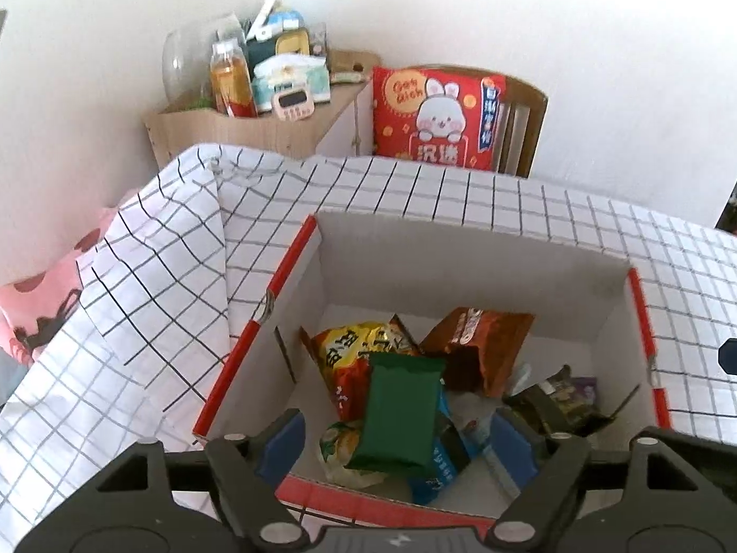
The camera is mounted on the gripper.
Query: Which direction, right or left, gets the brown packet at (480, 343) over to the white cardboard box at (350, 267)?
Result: left
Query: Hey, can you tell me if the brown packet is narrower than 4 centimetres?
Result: no
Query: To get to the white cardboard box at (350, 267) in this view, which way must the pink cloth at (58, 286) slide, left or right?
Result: right
